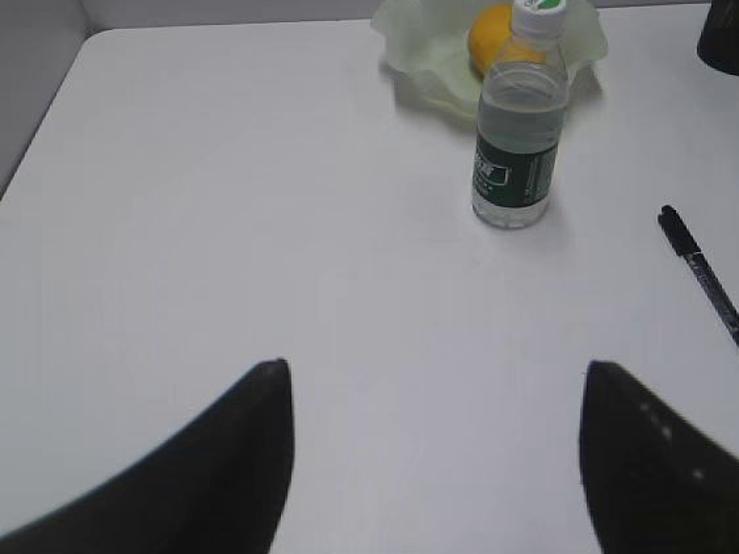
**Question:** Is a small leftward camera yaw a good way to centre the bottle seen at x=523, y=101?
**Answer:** no

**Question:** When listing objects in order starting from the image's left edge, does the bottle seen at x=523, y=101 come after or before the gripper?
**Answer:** after

